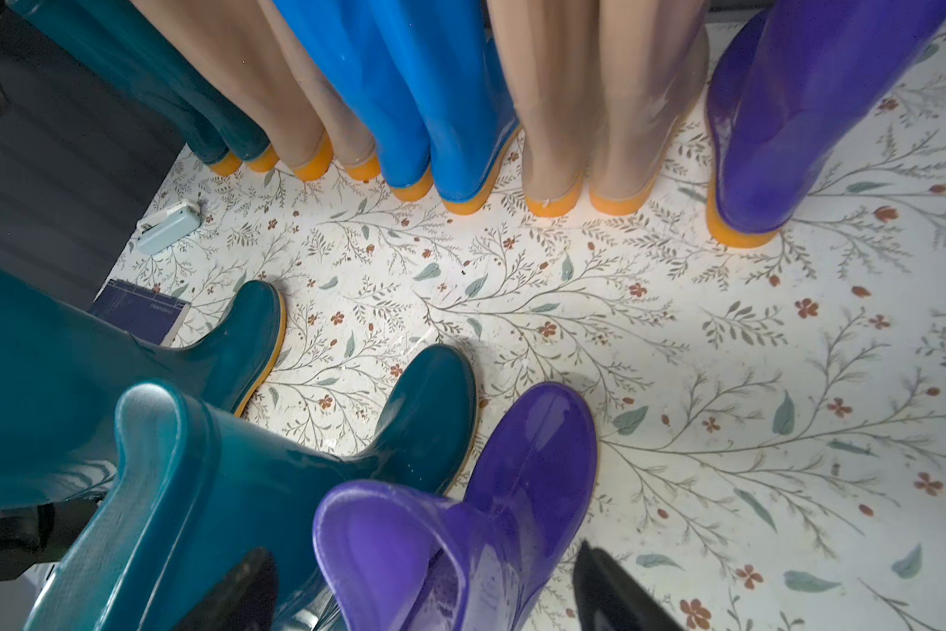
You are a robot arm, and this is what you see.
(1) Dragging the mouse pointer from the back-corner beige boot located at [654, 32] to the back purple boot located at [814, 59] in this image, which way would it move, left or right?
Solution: right
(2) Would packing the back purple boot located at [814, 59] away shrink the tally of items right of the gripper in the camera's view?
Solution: yes
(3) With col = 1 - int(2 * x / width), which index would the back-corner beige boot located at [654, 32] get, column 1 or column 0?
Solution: column 0
